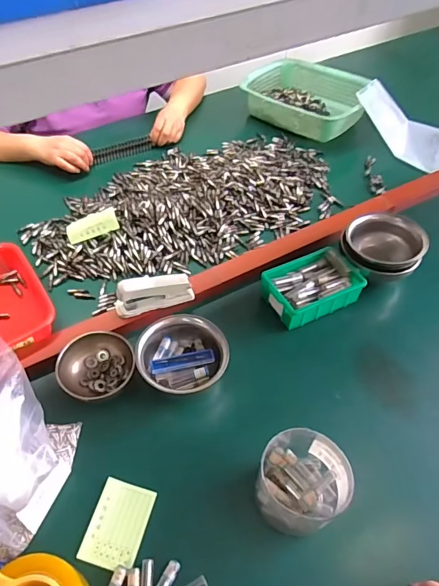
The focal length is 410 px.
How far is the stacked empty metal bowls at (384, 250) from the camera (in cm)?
70.4
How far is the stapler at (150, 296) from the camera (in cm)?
67.2
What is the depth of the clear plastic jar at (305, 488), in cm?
50.7
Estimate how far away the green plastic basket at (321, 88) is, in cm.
99.4
